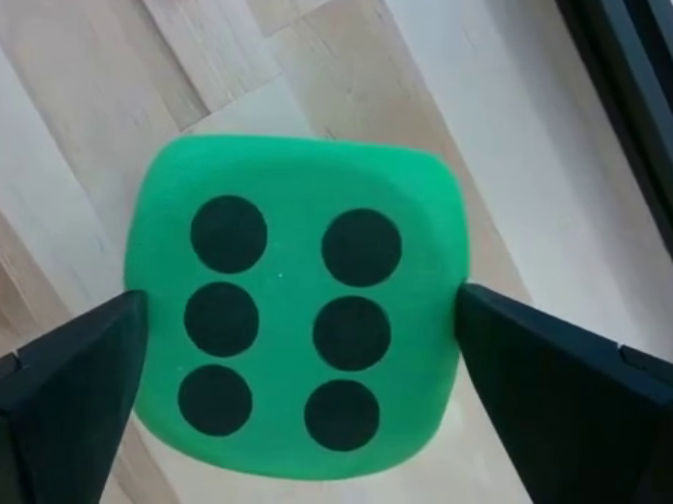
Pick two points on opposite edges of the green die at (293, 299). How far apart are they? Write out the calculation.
Real span ≈ 7.6 cm
Opposite edges: (280, 475), (306, 141)
Apparent span = √((306 - 280)² + (475 - 141)²) = 335 px
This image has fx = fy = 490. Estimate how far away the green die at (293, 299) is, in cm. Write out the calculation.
Distance = focal length · real span / apparent span = 490 · 7.6 / 335 = 11.1 cm
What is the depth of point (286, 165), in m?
0.104
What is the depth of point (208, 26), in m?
0.177
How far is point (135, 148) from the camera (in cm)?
18.4
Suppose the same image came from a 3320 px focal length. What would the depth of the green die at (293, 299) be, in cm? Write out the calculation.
Distance = focal length · real span / apparent span = 3320 · 7.6 / 335 = 75.3 cm
